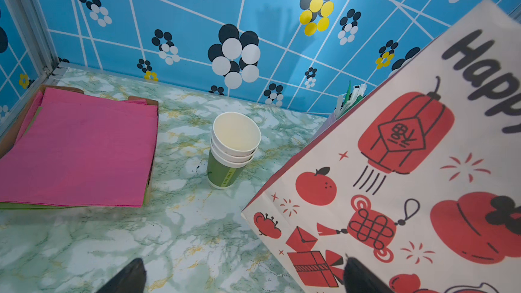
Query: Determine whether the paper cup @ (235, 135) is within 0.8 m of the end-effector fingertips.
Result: yes
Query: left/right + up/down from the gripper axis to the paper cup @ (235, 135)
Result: left by 0.008 m / down by 0.065 m
